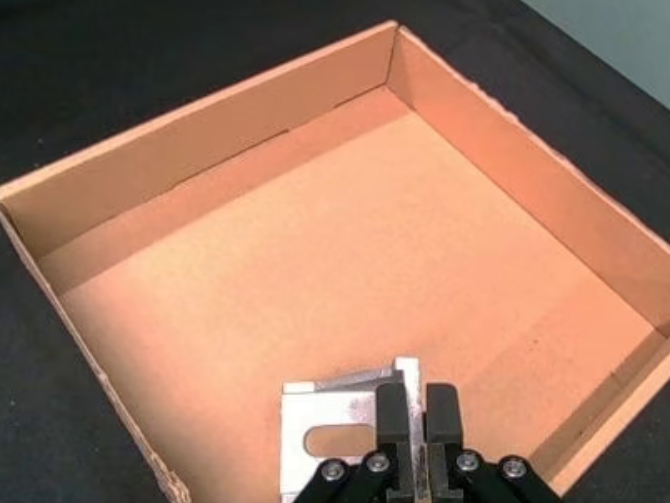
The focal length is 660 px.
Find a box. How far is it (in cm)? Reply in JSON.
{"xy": [342, 214], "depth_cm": 29.9}
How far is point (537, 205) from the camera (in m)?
0.31
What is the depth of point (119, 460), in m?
0.22
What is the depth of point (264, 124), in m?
0.31
